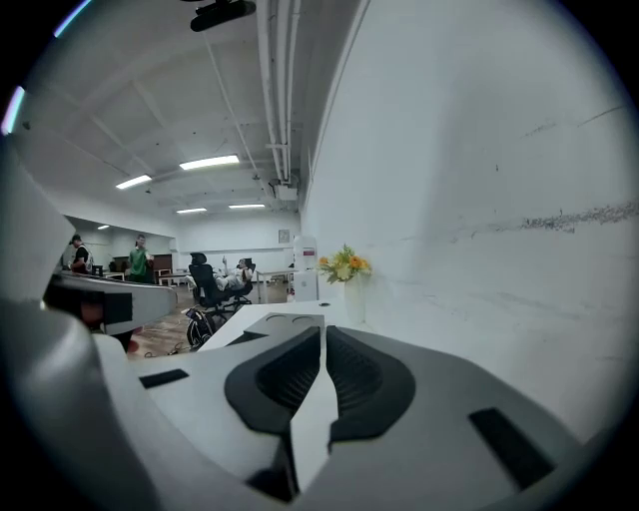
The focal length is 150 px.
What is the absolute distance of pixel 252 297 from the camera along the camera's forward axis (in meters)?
3.85

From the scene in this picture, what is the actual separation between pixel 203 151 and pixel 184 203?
10.048ft

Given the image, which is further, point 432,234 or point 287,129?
point 287,129

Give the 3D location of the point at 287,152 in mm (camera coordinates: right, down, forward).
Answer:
(-587, -1706, 2193)

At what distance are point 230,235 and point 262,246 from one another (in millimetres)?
1233

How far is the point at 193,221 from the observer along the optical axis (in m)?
4.53

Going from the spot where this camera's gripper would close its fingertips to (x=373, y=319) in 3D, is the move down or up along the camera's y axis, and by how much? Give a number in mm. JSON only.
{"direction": "down", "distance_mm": 177}

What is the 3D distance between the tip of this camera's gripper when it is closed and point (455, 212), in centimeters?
28.0

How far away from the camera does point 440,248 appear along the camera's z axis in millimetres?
240

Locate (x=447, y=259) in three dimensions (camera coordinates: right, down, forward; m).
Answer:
(0.222, 0.008, 0.225)

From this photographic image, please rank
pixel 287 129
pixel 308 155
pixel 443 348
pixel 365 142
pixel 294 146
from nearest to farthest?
1. pixel 443 348
2. pixel 365 142
3. pixel 287 129
4. pixel 308 155
5. pixel 294 146

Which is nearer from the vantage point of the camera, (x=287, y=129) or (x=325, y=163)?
(x=325, y=163)

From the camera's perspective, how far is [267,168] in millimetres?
3425

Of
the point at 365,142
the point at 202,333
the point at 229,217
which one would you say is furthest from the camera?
the point at 229,217

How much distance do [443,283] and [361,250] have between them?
0.37m

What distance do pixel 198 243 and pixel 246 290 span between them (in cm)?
351.0

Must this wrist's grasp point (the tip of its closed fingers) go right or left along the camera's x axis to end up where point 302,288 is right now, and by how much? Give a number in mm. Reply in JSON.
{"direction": "left", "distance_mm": 247}

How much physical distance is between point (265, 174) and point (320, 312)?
13.556 feet

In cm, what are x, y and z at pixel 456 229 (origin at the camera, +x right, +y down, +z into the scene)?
(22.4, -4.4, 20.3)

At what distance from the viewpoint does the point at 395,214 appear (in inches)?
14.60

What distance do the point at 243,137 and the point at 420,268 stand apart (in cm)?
302.4

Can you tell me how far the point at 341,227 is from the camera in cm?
84.6

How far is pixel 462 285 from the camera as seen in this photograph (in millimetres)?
193

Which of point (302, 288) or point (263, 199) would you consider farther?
point (263, 199)

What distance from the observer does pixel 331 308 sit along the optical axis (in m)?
0.77

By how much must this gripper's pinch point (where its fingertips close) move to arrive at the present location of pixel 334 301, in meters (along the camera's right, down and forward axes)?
(0.081, 0.225, 0.774)

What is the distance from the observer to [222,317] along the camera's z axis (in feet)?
7.58
